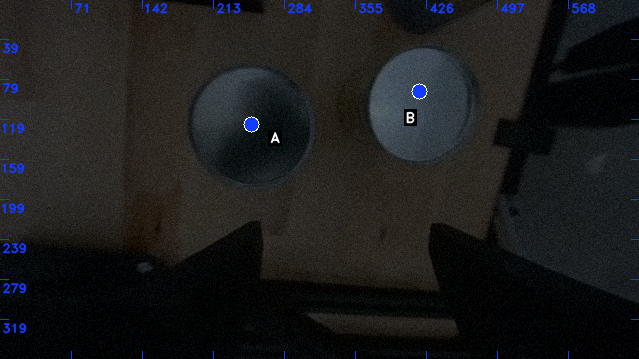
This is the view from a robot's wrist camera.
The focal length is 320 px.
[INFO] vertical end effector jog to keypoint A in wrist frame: 2.5 cm up.
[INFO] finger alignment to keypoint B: 4.6 cm to the right, 4.1 cm up.
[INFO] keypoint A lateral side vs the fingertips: Left.
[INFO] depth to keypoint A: 17.4 cm.
